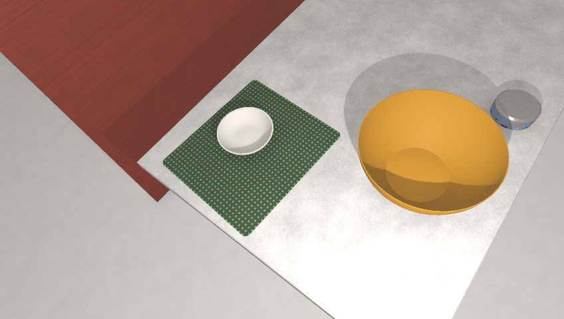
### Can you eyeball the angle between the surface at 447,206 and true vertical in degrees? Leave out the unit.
36

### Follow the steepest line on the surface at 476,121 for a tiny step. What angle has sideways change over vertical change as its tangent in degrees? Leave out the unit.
18

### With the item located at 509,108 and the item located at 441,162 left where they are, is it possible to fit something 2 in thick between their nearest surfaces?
Yes

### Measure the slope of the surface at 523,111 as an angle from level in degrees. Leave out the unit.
0

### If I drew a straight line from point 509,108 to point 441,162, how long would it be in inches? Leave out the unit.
7

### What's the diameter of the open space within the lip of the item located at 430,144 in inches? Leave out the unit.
10

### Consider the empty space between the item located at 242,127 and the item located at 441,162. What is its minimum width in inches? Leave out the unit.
8

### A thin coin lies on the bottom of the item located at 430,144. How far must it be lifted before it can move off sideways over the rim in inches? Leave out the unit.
4

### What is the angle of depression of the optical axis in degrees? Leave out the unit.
60

